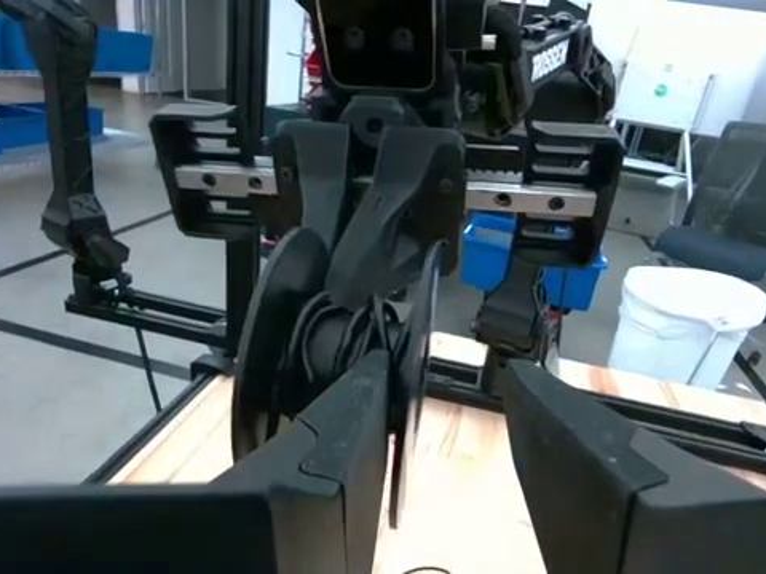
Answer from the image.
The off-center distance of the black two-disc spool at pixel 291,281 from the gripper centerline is 0.038 m to the left.
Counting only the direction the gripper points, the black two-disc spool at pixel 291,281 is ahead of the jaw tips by 0.026 m.
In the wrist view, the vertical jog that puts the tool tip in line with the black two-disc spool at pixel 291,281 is 0.012 m up.
